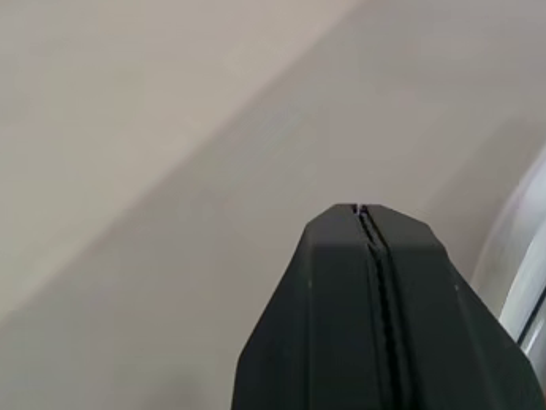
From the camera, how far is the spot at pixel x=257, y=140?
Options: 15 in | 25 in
15 in
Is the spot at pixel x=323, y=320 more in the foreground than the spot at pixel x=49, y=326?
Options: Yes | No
Yes
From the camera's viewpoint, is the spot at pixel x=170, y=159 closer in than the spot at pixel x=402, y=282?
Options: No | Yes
No
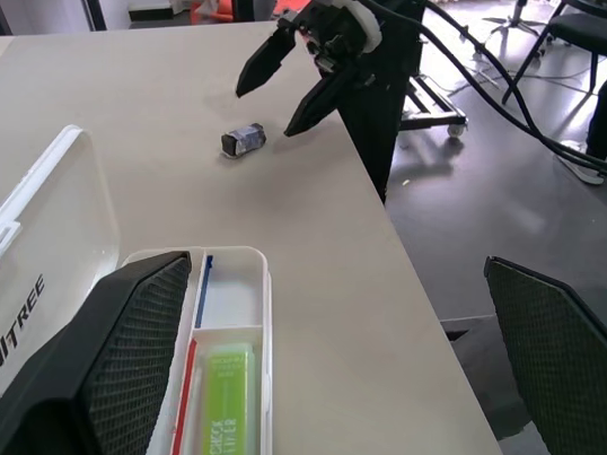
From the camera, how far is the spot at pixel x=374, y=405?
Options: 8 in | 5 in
8 in
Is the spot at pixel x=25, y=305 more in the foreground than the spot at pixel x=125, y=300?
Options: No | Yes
No
